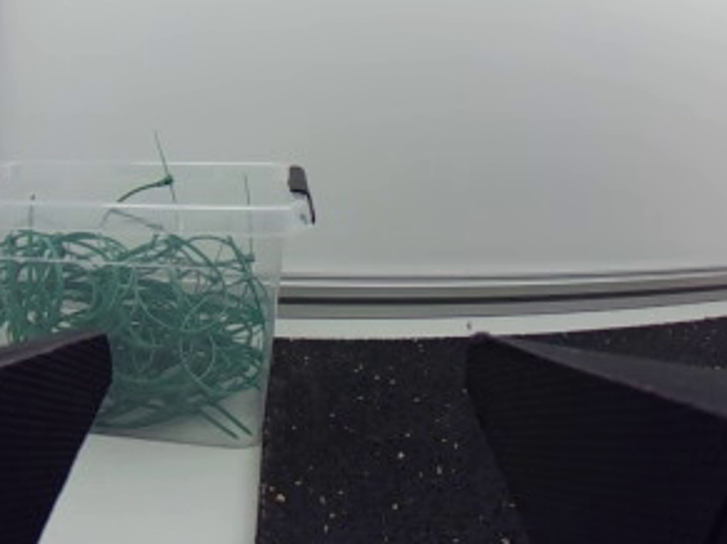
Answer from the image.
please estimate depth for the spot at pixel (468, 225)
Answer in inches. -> 25.9 in
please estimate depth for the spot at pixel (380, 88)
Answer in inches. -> 23.3 in
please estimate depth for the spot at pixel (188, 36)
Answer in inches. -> 21.4 in
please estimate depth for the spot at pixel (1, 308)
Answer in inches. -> 12.7 in
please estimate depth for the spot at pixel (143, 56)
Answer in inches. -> 21.4 in
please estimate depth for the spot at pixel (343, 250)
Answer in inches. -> 25.5 in
